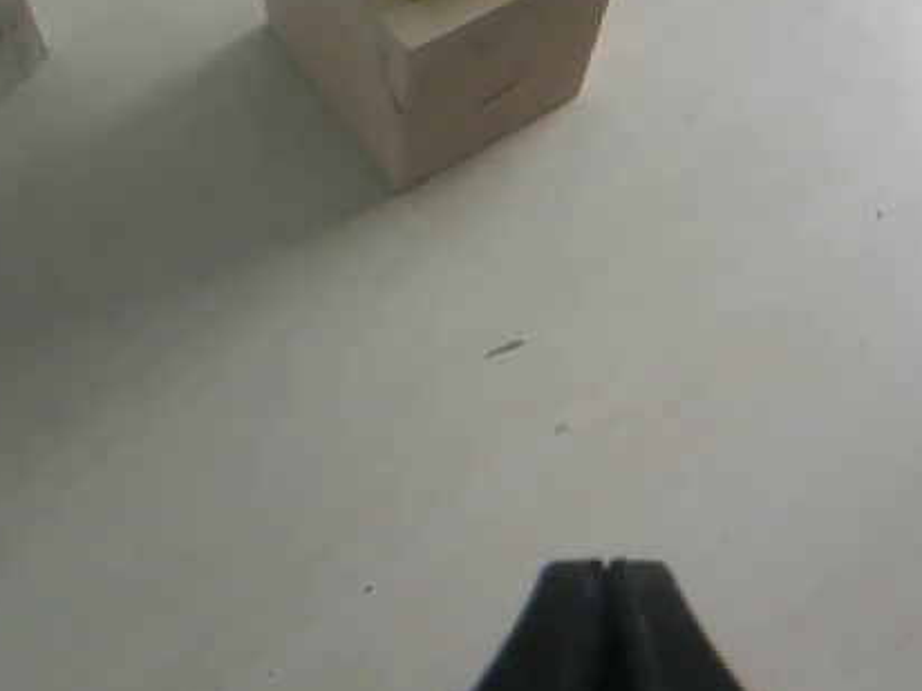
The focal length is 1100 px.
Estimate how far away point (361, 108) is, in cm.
35.2
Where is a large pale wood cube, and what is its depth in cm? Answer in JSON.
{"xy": [433, 77], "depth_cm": 31.8}
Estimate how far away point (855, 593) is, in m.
0.354
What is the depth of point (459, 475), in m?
0.342
